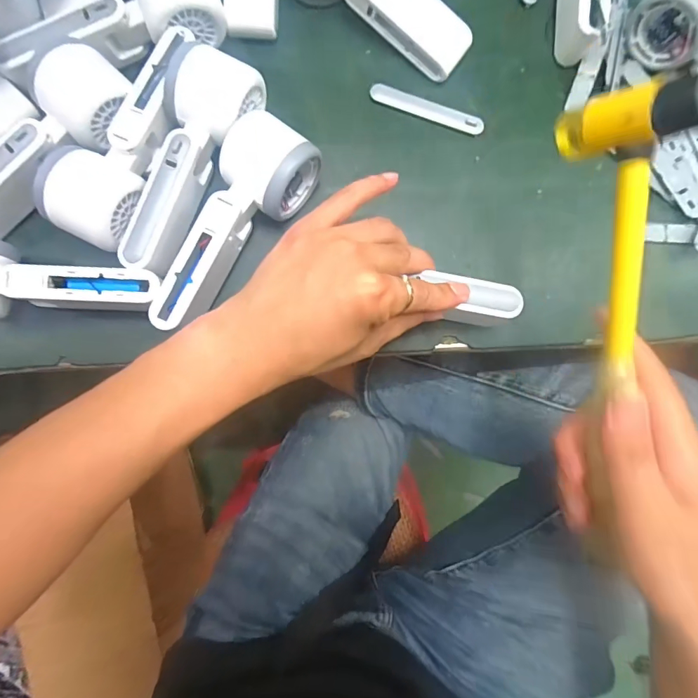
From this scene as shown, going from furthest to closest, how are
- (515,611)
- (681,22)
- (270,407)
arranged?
(270,407)
(515,611)
(681,22)

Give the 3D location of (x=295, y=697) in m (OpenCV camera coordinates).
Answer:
(-0.042, 0.274, 0.338)

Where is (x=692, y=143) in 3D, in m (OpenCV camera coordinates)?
(0.280, -0.167, 0.350)

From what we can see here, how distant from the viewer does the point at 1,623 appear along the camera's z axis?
225 mm

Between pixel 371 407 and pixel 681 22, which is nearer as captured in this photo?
pixel 681 22

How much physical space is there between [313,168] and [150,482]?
2.423 feet

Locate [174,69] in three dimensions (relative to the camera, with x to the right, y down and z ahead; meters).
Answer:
(-0.119, -0.191, 0.294)

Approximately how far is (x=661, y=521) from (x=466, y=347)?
16.6 cm

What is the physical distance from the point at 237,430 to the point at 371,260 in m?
0.894

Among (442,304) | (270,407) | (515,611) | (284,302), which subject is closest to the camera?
(284,302)

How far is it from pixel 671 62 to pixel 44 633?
0.879 m

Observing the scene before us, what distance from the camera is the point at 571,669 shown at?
0.374m

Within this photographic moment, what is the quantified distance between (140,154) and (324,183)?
0.441 ft

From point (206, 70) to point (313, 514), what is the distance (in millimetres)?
387

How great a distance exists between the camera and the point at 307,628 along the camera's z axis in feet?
1.292

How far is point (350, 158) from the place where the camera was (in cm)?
34.8

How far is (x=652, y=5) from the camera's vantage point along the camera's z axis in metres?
0.332

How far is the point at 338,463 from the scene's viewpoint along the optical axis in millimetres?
467

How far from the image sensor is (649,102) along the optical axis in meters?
0.180

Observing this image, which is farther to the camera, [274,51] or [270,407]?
[270,407]

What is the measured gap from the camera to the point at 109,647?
0.564 metres

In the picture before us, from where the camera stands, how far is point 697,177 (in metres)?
0.349

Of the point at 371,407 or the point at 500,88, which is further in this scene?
the point at 371,407
